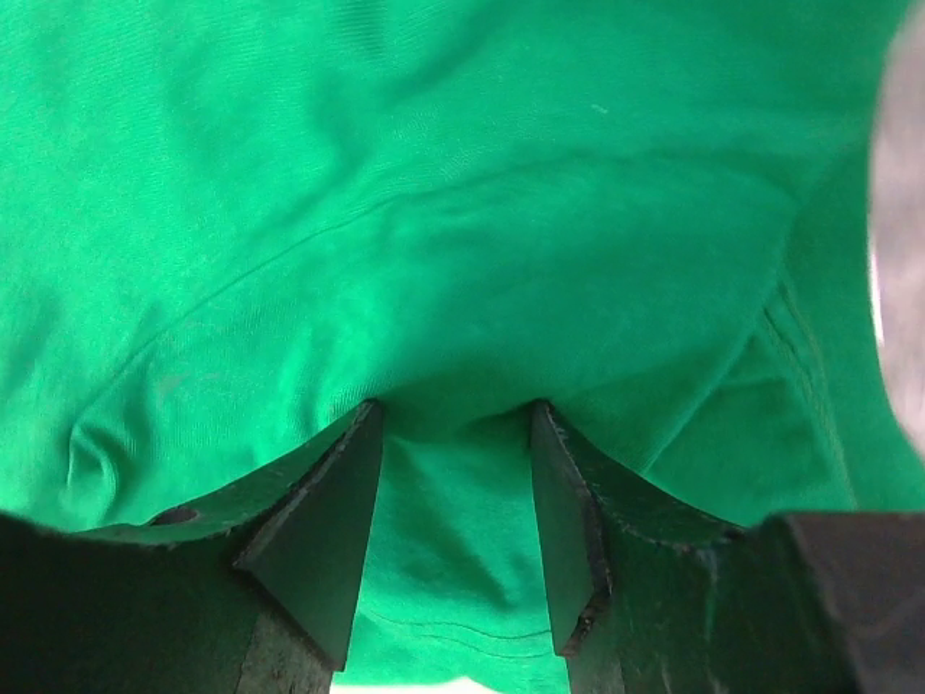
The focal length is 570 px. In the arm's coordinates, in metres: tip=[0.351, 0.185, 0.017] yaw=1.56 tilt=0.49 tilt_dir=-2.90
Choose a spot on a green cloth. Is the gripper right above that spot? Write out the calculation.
Green cloth: pixel (281, 210)
Going straight down, the gripper lands at: (454, 414)
Gap right in the picture: about -0.040 m
Gap up in the picture: about 0.053 m
Picture right, in the arm's axes = (cos(yaw), sin(yaw)) = (cos(1.56), sin(1.56)) = (0.011, 1.000)
Picture up, in the arm's axes = (-sin(yaw), cos(yaw)) = (-1.000, 0.011)
Move = gap right * picture right + gap up * picture up = -0.040 * (0.011, 1.000) + 0.053 * (-1.000, 0.011) = (-0.053, -0.039) m
Target = tip + move = (0.351, 0.185) + (-0.053, -0.039) = (0.298, 0.146) m
Distance to move = sqrt((-0.053)^2 + (-0.039)^2) = 0.066 m
Lined up (within 0.02 m)? 0.066 >= 0.02, so no
